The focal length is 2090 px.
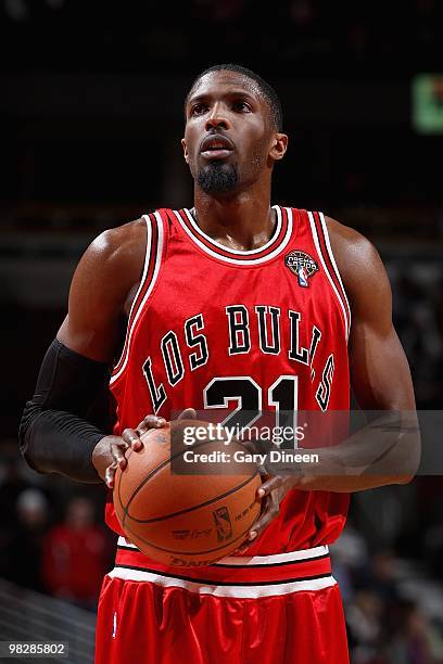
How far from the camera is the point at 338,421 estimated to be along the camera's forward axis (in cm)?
621

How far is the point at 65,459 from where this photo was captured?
585 centimetres

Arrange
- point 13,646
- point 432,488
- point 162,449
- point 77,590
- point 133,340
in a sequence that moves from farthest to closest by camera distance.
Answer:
point 432,488, point 77,590, point 13,646, point 133,340, point 162,449

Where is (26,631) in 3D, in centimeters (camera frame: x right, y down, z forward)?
(-81, 124, 864)

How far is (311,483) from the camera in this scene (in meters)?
5.55

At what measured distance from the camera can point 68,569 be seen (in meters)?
17.9

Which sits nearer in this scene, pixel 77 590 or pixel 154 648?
pixel 154 648

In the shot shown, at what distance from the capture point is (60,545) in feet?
58.9

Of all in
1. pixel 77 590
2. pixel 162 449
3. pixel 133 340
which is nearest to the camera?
pixel 162 449

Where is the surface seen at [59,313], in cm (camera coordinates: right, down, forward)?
(-216, -25, 2777)

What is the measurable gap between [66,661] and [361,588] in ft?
36.6

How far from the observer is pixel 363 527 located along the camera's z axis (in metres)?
24.1

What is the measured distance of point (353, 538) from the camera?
72.1ft

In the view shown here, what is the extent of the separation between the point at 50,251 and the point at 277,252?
77.2 ft

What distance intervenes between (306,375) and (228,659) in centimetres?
86

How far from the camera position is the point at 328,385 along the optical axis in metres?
6.10

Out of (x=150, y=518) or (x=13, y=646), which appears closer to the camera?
(x=150, y=518)

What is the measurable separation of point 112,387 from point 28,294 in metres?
22.4

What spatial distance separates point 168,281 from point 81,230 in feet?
83.0

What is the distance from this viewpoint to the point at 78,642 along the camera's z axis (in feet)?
27.9

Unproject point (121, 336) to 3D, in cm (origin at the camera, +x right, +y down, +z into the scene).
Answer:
(-30, 1, 623)

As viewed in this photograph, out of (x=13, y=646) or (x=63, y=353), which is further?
(x=13, y=646)

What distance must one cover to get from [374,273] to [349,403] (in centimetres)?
39
